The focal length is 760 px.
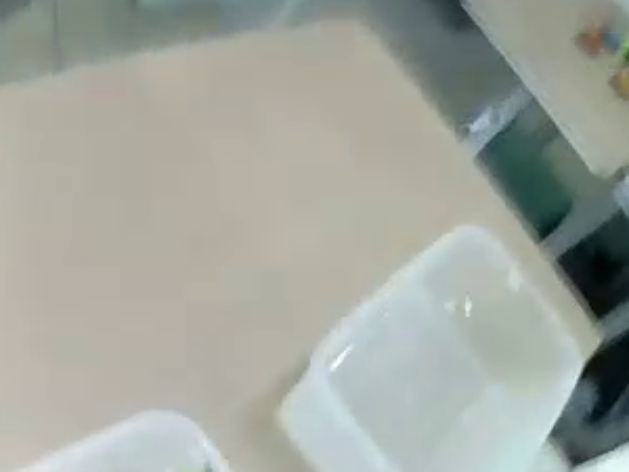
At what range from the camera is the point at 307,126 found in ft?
2.971

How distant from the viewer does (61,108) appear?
0.721 metres

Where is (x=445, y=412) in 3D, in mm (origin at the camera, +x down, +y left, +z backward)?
(184, -137, -774)

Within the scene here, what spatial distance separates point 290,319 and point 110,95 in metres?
0.297

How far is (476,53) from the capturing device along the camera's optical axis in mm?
2861

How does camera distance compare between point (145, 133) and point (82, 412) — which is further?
point (145, 133)

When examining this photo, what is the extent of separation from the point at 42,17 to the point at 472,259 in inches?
57.58

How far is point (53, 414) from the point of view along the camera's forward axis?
0.554 metres

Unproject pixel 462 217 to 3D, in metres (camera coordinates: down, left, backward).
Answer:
(-0.026, -0.192, -0.978)

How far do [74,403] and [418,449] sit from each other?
342 mm

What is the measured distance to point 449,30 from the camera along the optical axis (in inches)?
112.29

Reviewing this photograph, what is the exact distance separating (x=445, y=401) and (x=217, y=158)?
352mm

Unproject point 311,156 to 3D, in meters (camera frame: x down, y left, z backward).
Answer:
(-0.093, 0.004, -0.881)

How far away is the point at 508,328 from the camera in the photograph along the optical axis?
2.859 feet

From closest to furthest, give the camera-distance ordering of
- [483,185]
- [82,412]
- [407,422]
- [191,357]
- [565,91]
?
[82,412] < [191,357] < [407,422] < [483,185] < [565,91]

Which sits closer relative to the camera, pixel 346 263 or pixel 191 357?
pixel 191 357

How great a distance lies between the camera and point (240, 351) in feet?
2.230

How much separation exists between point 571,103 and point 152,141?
43.60 inches

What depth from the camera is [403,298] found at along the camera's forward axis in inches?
32.53

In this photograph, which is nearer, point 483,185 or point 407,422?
point 407,422

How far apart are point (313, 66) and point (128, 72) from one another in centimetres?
27.5

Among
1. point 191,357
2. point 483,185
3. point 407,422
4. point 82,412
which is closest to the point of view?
point 82,412

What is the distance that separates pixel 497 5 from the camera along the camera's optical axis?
1.690 meters
